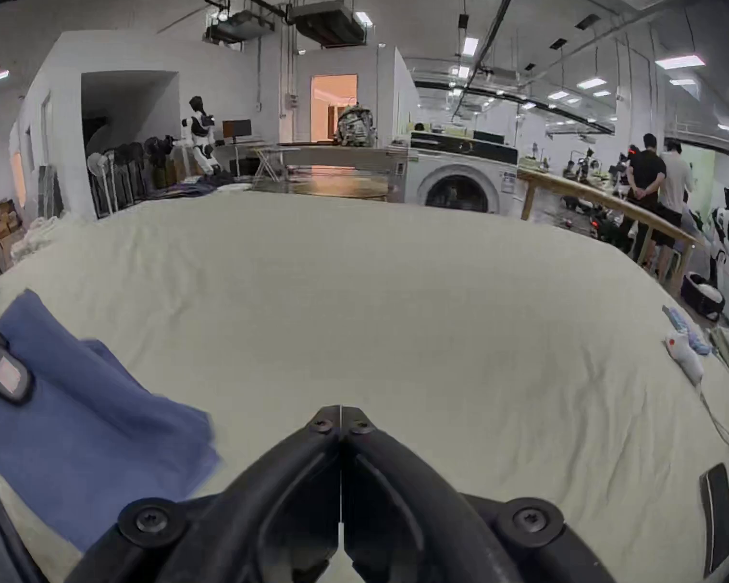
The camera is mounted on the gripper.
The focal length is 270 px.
Input: Report the point-to-point distance between the spot at pixel (428, 261) and the spot at pixel (192, 430). Answer in mm. No need to be exact.
Output: 470 millimeters
Input: Assess if the spot at pixel (340, 72) is at a larger distance from the camera than the spot at pixel (192, 430).
Output: yes
Input: Tell me how far into the scene the spot at pixel (449, 312) sits, measured from the camera. Answer in mm. No need to be exact.
Output: 381 millimeters
Input: the depth at the spot at pixel (103, 280)? Answer in mm. No need to be exact.
Output: 370 millimeters
